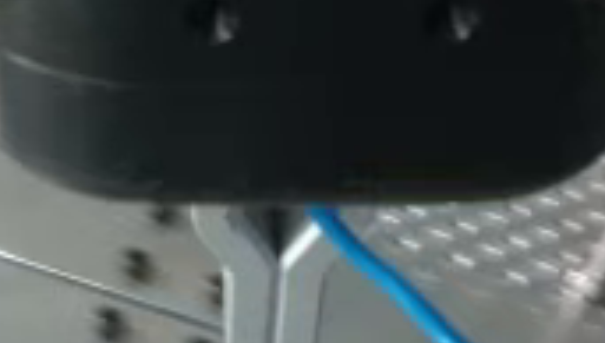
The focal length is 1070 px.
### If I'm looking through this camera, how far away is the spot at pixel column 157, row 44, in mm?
81 mm

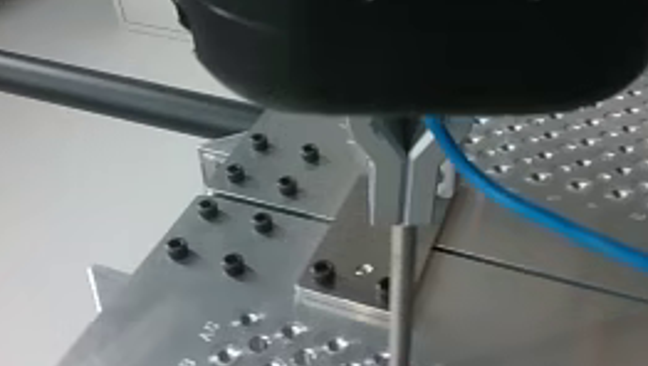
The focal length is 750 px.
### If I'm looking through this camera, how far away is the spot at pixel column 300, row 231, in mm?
365 mm

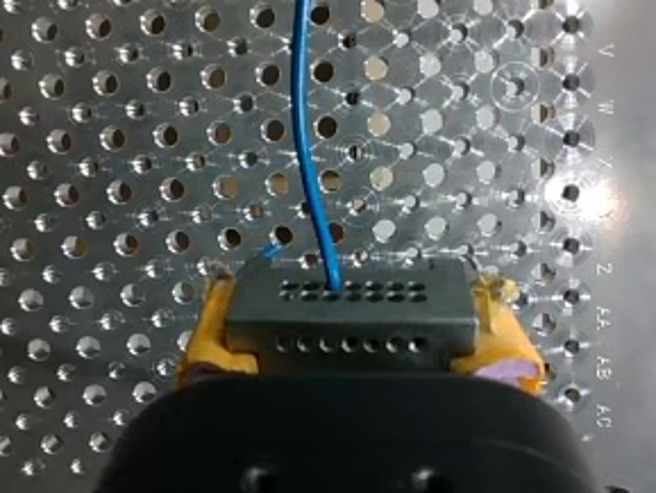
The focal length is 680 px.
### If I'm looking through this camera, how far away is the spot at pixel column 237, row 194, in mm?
260 mm

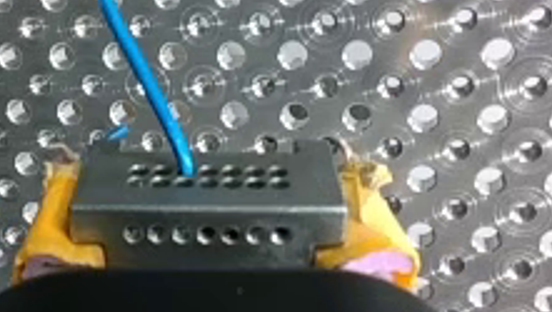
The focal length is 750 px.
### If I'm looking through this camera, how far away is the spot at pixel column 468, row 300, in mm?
257 mm

